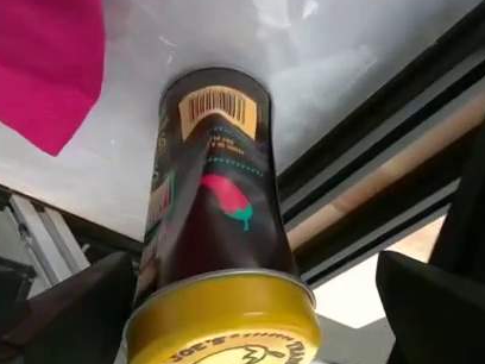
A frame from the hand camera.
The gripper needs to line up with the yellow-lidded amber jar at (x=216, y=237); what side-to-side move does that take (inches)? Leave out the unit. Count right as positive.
-0.5
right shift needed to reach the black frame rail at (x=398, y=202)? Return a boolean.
True
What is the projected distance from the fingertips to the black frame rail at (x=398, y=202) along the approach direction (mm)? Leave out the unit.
94
